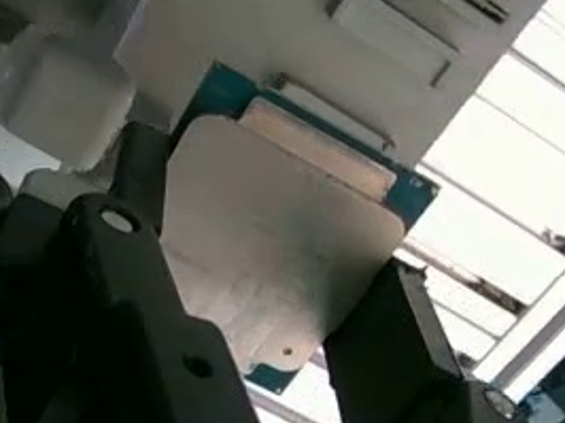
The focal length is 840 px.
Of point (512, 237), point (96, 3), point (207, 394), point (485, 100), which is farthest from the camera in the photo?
point (512, 237)

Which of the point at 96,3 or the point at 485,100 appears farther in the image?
the point at 485,100

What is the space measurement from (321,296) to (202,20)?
0.757 feet

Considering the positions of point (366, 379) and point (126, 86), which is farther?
point (126, 86)

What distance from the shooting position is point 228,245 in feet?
0.474

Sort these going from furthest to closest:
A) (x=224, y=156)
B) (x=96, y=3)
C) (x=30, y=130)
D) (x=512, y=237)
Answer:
(x=512, y=237), (x=96, y=3), (x=30, y=130), (x=224, y=156)

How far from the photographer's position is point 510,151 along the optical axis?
39.9 centimetres

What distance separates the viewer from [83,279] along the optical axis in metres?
0.094

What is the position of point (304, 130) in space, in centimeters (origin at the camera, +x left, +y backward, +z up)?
(-0.3, -13.9, 1.3)

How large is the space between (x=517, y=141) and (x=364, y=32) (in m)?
0.096

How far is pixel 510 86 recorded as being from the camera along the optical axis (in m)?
0.386

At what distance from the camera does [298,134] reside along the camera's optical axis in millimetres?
139

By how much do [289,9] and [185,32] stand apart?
0.146 ft

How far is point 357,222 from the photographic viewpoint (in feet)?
0.475

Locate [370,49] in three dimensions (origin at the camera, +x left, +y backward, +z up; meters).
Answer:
(-0.037, -0.365, 0.068)

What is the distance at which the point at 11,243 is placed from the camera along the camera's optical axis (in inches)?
4.01

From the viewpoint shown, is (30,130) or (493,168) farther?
(493,168)

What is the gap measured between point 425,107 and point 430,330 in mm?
255

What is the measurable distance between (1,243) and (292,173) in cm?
5.4

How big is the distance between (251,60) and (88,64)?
14.7 cm

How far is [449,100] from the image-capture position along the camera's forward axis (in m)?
0.379

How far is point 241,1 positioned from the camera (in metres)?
0.355

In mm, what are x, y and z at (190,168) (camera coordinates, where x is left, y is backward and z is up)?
(15, -138, 7)
